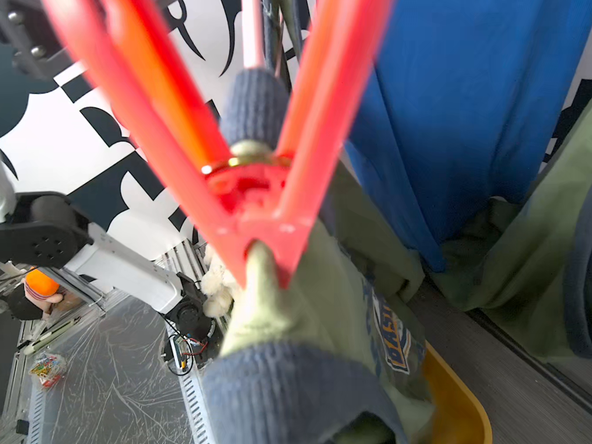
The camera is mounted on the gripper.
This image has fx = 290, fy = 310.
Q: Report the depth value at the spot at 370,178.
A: Around 17.4 inches.
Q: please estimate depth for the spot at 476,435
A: Roughly 14.6 inches from the viewpoint.
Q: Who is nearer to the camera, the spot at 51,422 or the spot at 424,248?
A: Going with the spot at 424,248.
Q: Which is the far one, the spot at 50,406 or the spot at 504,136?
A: I'd go with the spot at 50,406.
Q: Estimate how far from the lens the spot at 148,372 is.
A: 24.5 inches.
